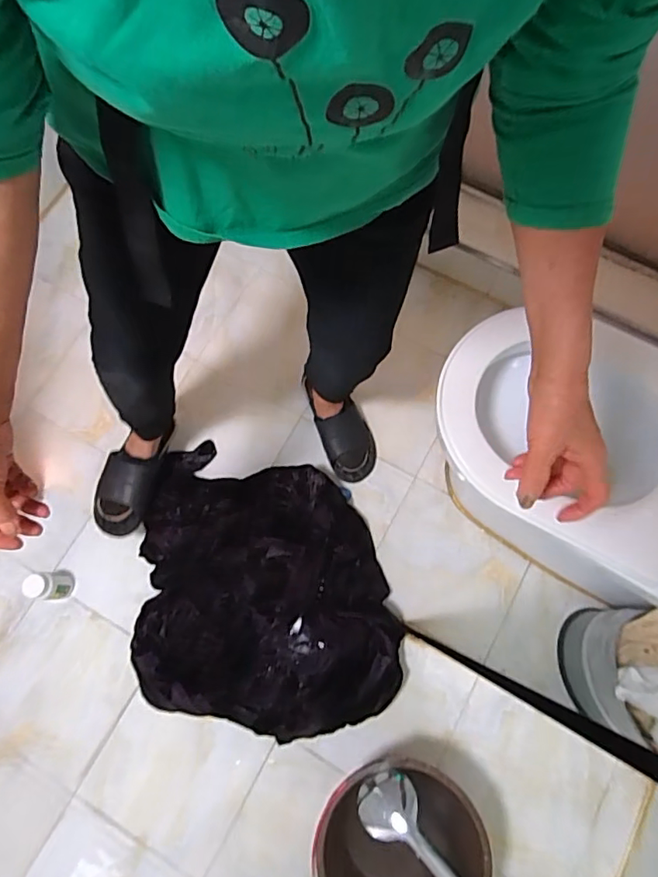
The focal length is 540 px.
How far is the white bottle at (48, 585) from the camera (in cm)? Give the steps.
Edge pixels: (21, 590), (75, 583)
Actual span ≈ 11.4 cm
Apparent span = √((75 − 21)² + (590 − 583)²) = 54 px
Distance = focal length × actual span / apparent span = 540 × 11.4 / 54 = 114.0 cm
